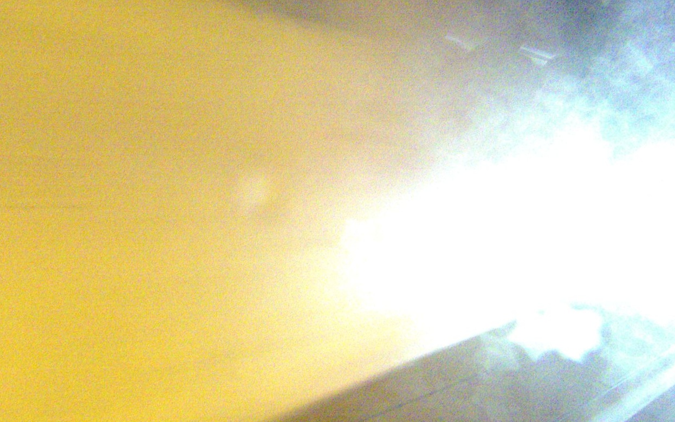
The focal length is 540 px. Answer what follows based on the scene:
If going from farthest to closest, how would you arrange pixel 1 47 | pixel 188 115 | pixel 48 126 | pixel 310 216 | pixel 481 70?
pixel 481 70
pixel 310 216
pixel 188 115
pixel 48 126
pixel 1 47

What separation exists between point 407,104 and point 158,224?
102 inches

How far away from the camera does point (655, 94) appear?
897 inches

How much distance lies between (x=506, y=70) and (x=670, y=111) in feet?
68.7

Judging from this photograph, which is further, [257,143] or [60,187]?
[257,143]

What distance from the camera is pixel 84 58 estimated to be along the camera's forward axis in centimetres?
247

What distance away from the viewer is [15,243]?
224 cm

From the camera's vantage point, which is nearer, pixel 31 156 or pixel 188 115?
pixel 31 156

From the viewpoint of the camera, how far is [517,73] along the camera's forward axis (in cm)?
631

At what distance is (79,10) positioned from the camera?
2427 millimetres

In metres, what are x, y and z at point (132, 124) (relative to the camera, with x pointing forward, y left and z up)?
(2.66, 1.05, 0.42)

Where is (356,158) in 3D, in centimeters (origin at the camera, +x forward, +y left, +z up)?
(406, -13, 38)

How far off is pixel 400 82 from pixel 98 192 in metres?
2.73

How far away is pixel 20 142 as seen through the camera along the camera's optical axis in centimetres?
229

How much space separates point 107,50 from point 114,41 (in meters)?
0.05

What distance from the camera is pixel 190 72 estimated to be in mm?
2874

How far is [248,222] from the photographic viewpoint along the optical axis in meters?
3.21

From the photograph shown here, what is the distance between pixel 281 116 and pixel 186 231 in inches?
40.8

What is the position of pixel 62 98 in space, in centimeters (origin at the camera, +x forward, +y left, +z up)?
(241, 129, 50)

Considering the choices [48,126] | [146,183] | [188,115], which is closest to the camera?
[48,126]

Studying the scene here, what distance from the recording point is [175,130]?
9.26 feet

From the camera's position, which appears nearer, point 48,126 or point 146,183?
point 48,126

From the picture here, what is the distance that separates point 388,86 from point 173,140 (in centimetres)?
205
